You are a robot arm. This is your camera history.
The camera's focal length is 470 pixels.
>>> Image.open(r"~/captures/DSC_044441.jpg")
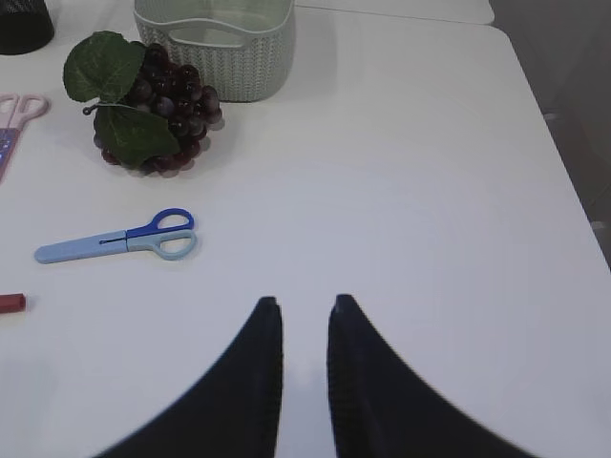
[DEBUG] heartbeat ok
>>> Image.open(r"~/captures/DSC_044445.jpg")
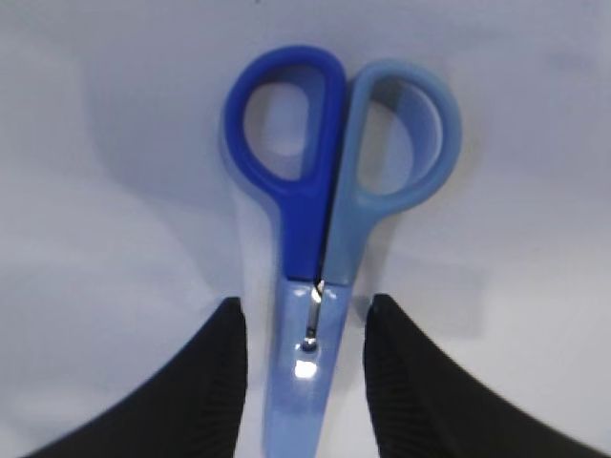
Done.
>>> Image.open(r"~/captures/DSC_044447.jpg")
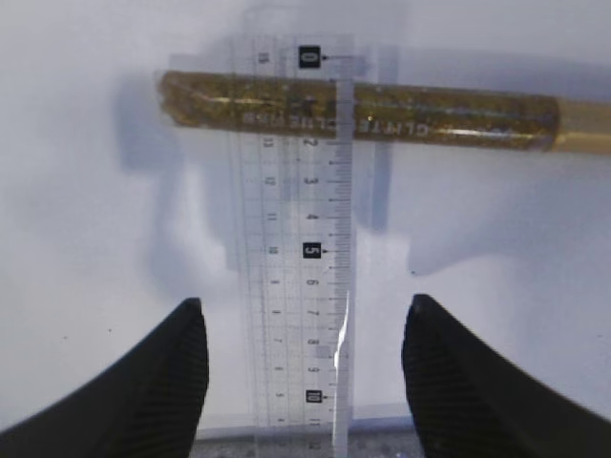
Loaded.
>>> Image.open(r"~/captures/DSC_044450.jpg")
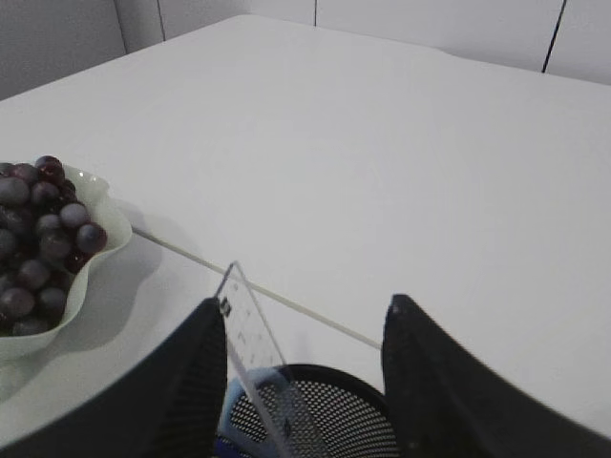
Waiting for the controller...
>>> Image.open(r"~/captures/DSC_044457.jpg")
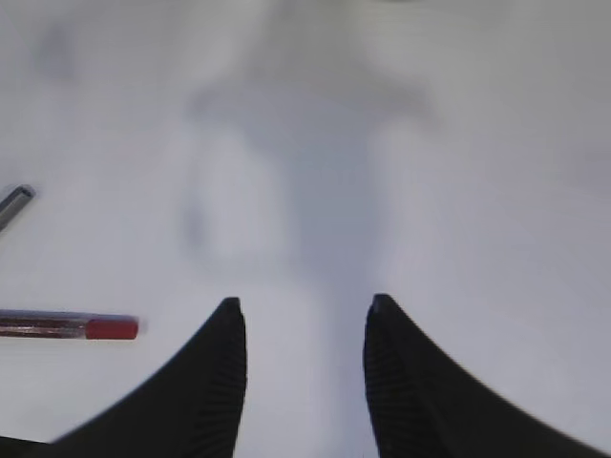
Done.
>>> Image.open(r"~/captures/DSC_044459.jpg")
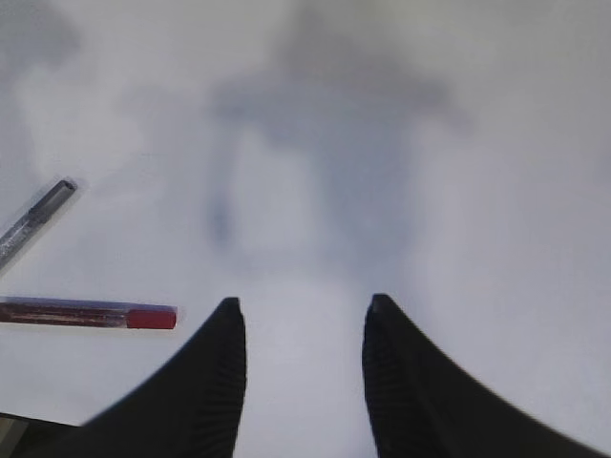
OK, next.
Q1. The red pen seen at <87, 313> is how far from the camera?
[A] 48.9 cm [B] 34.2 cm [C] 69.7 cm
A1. B

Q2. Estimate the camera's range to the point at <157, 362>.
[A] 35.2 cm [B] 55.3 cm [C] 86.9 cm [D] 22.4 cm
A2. A

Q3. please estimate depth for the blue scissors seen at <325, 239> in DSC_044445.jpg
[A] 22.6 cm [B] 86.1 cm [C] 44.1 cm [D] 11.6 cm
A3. D

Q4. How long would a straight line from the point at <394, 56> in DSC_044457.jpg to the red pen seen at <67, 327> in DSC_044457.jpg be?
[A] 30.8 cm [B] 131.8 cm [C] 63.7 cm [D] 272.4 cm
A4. A

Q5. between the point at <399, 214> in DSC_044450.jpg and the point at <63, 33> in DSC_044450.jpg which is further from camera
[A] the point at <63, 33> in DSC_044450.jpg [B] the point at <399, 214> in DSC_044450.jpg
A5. A

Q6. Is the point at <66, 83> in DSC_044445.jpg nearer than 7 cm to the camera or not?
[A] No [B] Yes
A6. A

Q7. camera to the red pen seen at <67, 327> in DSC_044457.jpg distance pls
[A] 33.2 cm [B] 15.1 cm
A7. A

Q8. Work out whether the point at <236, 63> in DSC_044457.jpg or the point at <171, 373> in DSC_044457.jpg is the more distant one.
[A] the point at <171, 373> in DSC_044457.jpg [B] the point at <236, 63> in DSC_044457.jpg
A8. B

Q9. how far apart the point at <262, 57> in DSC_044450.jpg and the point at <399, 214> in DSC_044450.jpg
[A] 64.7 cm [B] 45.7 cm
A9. B

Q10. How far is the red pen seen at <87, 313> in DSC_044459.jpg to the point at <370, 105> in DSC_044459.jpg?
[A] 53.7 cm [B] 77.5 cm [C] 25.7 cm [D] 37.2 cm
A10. C

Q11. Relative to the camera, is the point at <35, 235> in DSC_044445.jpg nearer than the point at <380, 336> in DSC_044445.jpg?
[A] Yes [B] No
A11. B

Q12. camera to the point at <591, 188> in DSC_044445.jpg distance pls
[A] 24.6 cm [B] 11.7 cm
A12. B

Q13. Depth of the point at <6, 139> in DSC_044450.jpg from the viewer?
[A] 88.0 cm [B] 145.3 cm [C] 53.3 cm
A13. C

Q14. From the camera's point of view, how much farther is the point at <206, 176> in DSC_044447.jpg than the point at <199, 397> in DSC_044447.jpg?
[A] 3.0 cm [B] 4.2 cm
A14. A

